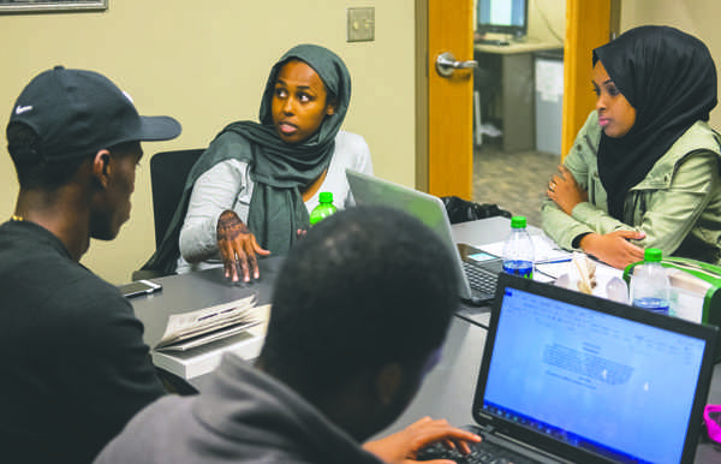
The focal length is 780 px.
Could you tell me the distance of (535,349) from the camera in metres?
1.21

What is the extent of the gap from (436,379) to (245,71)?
196 centimetres

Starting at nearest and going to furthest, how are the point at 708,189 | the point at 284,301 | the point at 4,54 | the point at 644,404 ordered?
the point at 284,301
the point at 644,404
the point at 708,189
the point at 4,54

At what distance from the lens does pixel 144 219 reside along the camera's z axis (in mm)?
3016

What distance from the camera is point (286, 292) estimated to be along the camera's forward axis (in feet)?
2.39

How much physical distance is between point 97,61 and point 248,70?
1.90 feet

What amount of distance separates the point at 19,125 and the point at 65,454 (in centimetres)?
54

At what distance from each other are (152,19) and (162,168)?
0.80m

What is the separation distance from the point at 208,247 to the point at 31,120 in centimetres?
85

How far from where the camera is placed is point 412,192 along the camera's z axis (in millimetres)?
1762

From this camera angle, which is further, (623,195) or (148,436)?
(623,195)

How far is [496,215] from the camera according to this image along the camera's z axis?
8.51ft

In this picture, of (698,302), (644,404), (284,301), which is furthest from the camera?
(698,302)

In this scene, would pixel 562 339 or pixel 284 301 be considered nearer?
pixel 284 301

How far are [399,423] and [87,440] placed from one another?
0.51 meters

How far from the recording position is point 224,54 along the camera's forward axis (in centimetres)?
305

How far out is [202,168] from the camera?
2.32m

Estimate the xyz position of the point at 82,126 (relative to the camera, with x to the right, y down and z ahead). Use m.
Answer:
(-0.47, -0.18, 1.31)

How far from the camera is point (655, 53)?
2.16 m

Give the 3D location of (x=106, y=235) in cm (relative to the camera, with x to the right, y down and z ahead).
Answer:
(-46, 1, 142)

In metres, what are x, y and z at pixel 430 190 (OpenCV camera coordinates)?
(0.33, -0.19, 3.63)

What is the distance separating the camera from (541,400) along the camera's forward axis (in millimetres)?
1201

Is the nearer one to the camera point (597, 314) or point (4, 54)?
point (597, 314)
